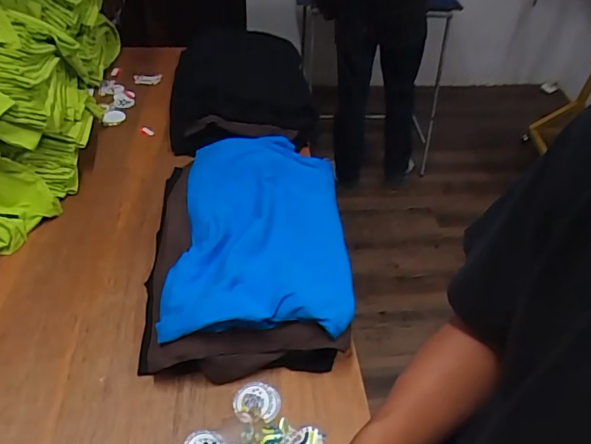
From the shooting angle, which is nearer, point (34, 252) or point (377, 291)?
point (34, 252)

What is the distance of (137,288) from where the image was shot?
0.869m

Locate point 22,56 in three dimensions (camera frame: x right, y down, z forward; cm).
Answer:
(-51.7, -31.2, 88.9)

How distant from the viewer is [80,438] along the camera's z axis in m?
0.682

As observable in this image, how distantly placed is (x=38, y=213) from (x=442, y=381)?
855 mm

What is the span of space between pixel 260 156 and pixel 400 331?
1044mm

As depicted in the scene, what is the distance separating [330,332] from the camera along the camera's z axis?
74.5 centimetres

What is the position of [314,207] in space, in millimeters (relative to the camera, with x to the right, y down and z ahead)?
(42, -33, 1049)

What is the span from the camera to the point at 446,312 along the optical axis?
191.3 centimetres

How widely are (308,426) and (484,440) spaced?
399mm

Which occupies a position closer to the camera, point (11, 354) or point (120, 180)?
point (11, 354)

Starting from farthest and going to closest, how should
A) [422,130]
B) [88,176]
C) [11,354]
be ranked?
[422,130] → [88,176] → [11,354]

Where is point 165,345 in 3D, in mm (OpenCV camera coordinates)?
(-200, 190, 720)

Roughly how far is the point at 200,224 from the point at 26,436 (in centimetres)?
43.3

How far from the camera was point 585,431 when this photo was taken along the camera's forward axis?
273 mm

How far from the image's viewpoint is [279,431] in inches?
27.84

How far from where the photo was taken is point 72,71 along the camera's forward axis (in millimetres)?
1093

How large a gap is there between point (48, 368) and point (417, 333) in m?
1.379

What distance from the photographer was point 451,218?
91.51 inches

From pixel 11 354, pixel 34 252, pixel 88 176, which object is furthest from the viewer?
pixel 88 176

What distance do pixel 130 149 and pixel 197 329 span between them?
2.107ft

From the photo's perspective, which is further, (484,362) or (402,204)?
(402,204)

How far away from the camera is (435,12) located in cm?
231.6
